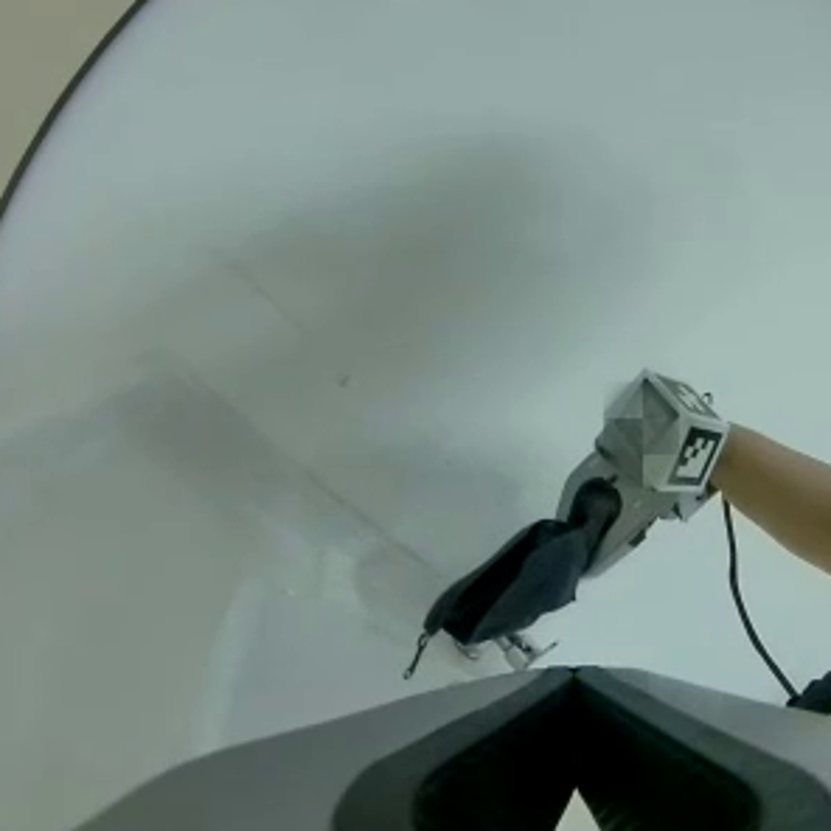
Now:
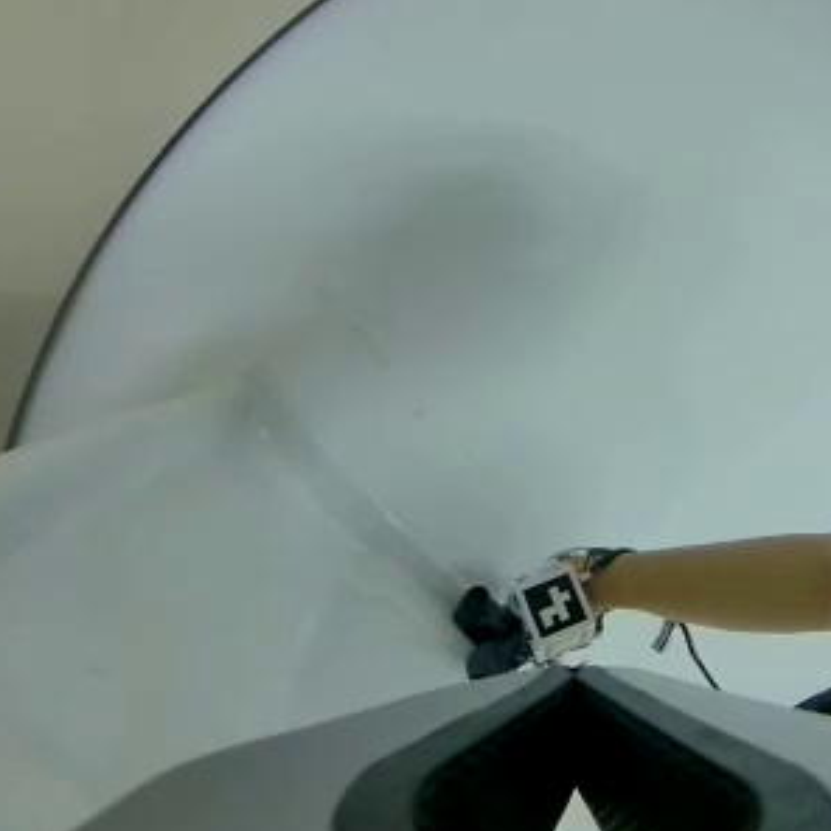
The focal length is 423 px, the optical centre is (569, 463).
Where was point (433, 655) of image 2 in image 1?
[374, 643]
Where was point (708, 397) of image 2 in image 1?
[678, 348]
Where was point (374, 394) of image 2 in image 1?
[298, 365]
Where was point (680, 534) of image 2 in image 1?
hidden
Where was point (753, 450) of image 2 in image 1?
[731, 406]
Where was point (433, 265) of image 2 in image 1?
[354, 214]
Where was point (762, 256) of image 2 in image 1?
[733, 192]
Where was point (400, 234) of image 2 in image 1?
[314, 183]
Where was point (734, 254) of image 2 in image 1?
[701, 188]
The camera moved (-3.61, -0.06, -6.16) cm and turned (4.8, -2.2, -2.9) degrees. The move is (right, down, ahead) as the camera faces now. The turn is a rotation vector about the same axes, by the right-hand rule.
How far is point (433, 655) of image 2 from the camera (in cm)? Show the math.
In image 1: (374, 643)
Lens distortion: too large to triangulate
Depth by eye ≈ 48.7 cm
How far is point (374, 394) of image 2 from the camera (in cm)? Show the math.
In image 1: (298, 365)
Lens distortion: too large to triangulate
Depth by eye ≈ 49.7 cm
